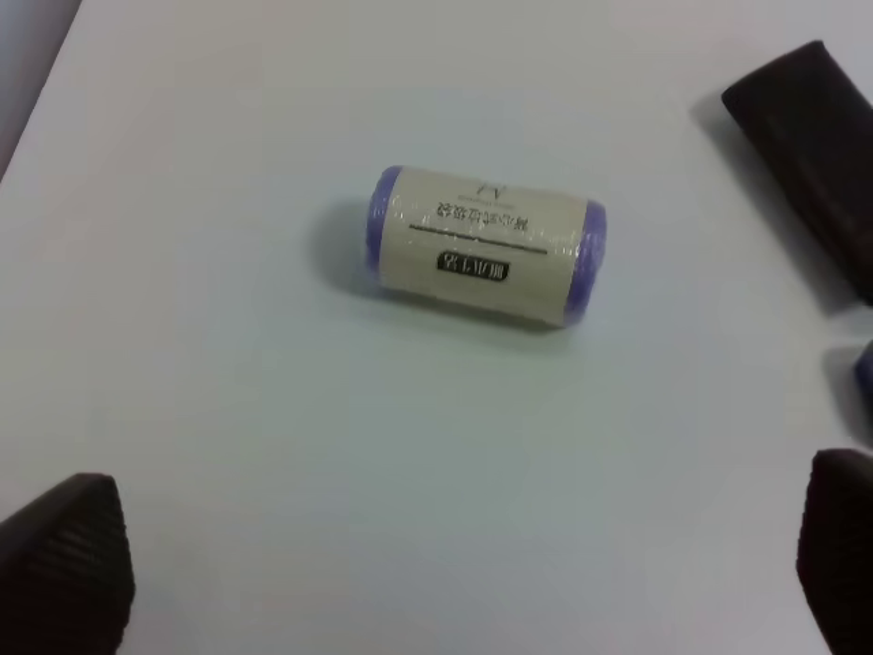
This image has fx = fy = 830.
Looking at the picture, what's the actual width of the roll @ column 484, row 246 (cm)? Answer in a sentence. The physical width of the roll @ column 484, row 246 comes out to 6.3 centimeters.
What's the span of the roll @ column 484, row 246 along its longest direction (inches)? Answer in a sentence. The real-world length of the roll @ column 484, row 246 comes to approximately 4.5 inches.
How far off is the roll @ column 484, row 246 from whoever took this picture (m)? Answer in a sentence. Looking through the camera, the roll @ column 484, row 246 is about 0.400 meters away.
